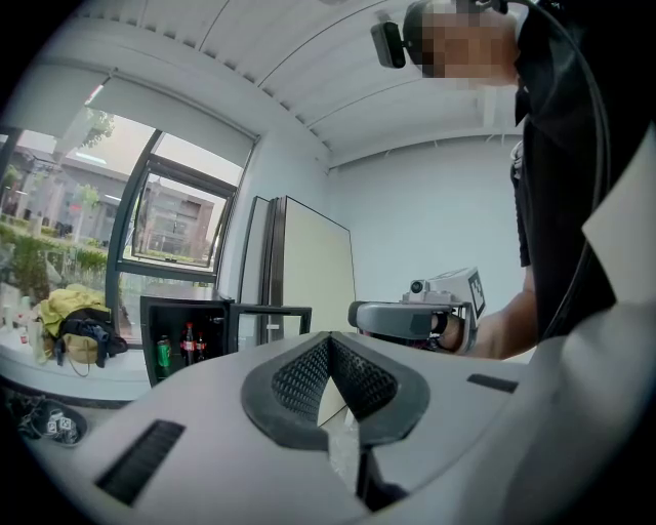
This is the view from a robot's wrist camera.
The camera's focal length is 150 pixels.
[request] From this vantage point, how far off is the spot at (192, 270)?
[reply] I'd estimate 1072 mm.
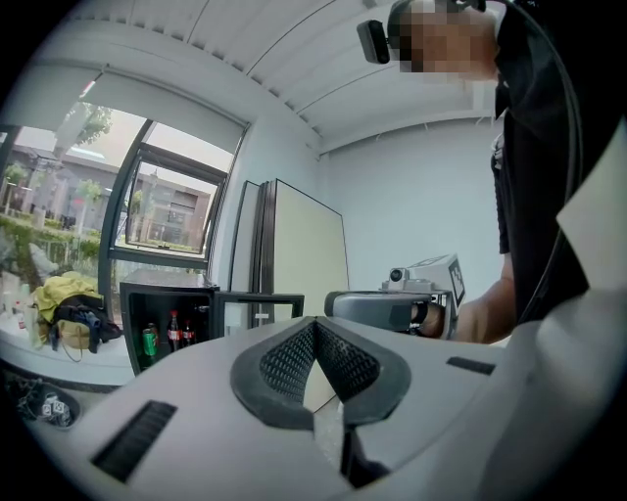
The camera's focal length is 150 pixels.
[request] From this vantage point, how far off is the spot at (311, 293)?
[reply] I'd estimate 1050 mm.
